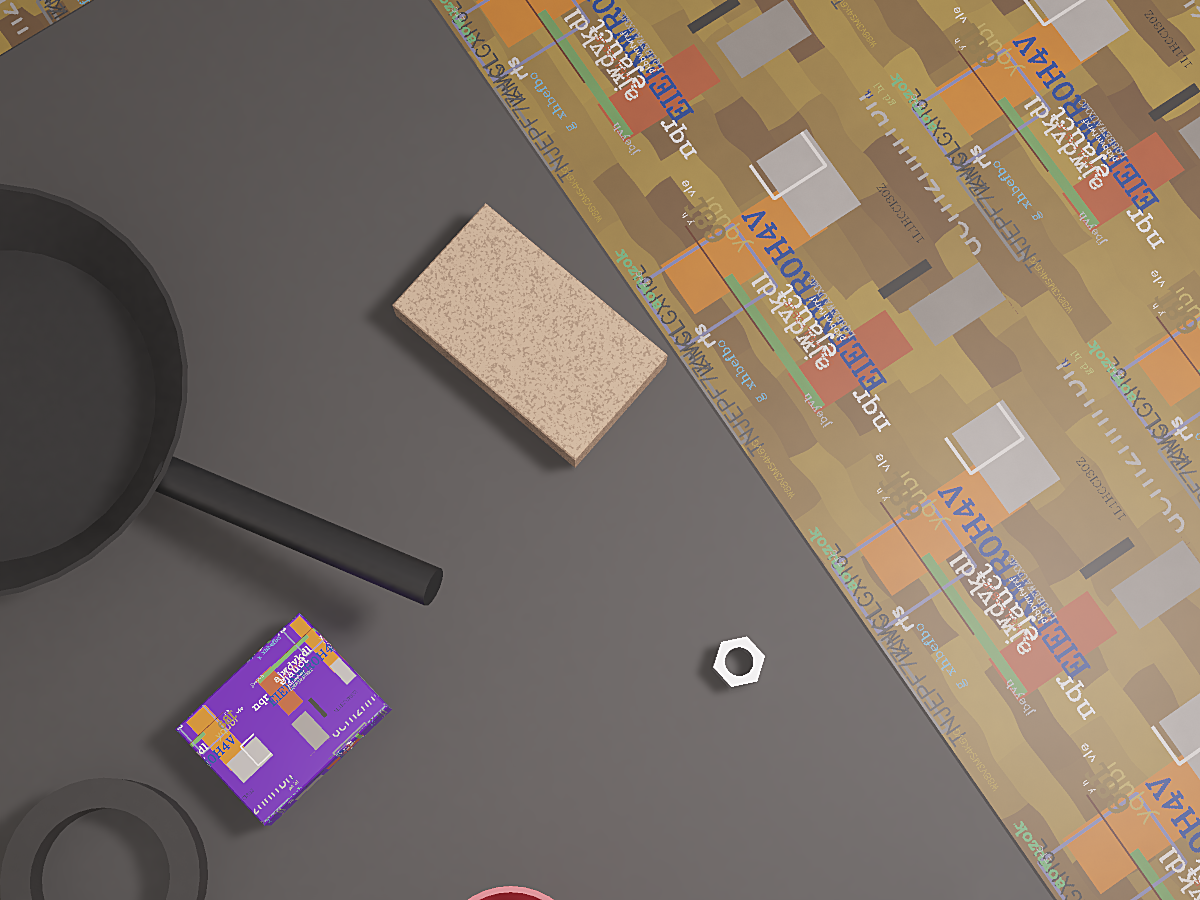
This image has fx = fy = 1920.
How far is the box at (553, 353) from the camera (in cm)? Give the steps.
True size ~ 14.1 cm
Edge pixels: (438, 256), (622, 412)
Size in pixels = sqrt((622 - 438)**2 + (412 - 256)**2) = 241 px
Distance from the camera = focal length * true size / size in pixels = 1920 * 14.1 / 241 = 112.3 cm
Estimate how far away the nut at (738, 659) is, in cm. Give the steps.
True size ~ 3.0 cm
Edge pixels: (730, 687), (746, 637)
Size in pixels = sqrt((746 - 730)**2 + (687 - 637)**2) = 52 px
Distance from the camera = focal length * true size / size in pixels = 1920 * 3.0 / 52 = 110.8 cm
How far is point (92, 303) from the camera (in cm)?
112.7
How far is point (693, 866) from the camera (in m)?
1.071
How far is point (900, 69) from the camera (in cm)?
183.2
